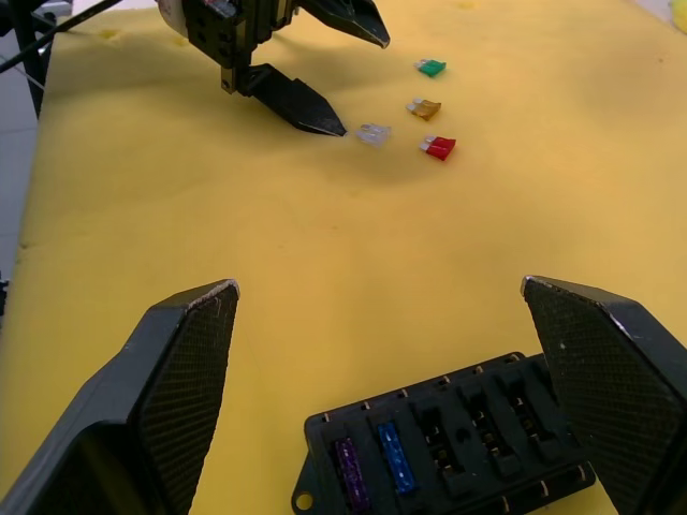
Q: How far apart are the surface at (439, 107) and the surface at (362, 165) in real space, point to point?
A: 3.4 inches
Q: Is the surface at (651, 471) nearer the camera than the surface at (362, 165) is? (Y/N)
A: Y
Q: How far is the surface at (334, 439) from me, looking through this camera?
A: 5.9 inches
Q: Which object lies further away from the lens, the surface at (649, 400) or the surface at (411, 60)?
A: the surface at (411, 60)
